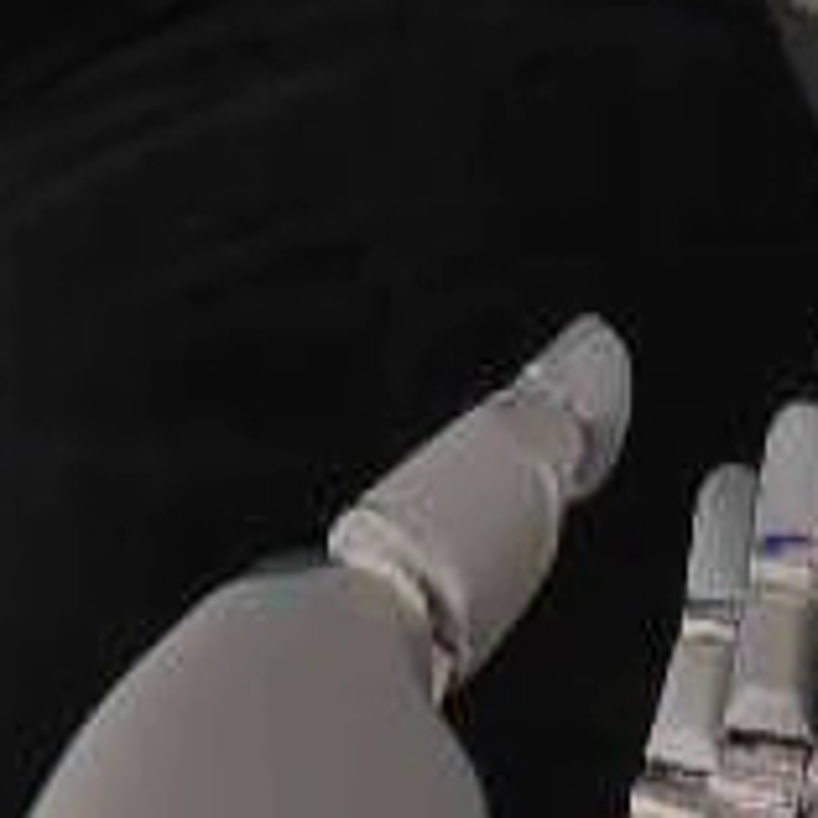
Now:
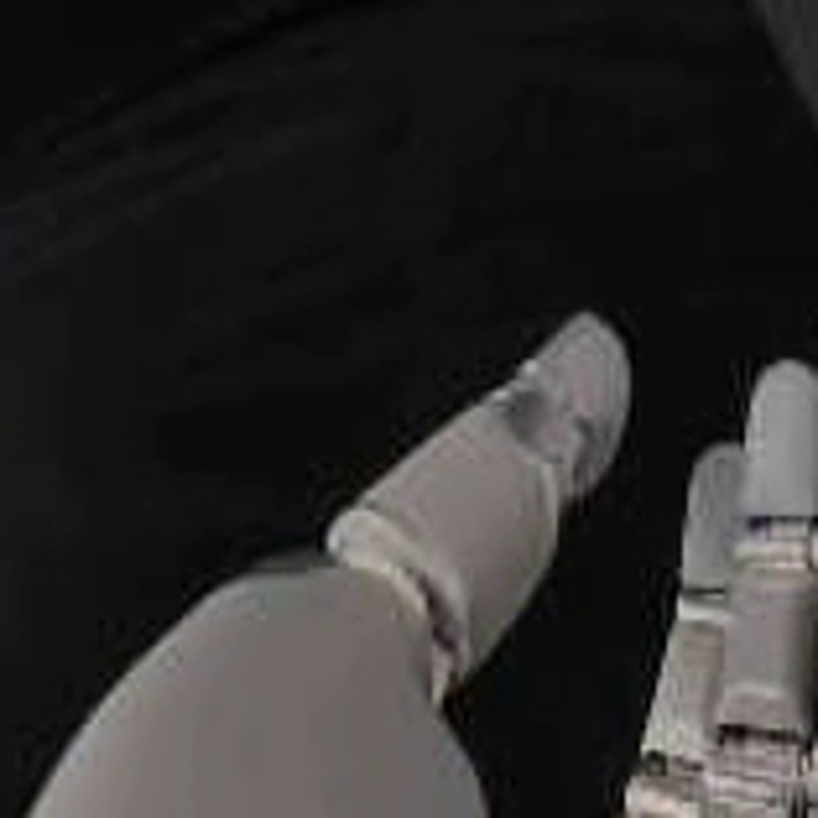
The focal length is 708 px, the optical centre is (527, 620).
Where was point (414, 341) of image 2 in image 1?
[402, 291]
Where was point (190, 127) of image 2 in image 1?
[179, 71]
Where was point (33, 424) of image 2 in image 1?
[21, 370]
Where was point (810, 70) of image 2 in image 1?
[799, 38]
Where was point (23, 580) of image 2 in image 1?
[11, 527]
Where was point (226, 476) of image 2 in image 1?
[214, 423]
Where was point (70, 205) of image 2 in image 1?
[58, 149]
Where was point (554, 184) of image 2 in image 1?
[545, 138]
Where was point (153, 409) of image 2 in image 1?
[141, 355]
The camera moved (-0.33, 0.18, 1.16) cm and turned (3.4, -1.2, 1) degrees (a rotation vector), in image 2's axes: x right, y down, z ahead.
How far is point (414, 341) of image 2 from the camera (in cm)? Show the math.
Match in image 1: (402, 291)
Lens distortion: too large to triangulate
Depth by eye ≈ 80.4 cm
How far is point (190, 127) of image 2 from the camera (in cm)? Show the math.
Match in image 1: (179, 71)
Lens distortion: too large to triangulate
Depth by eye ≈ 115.5 cm
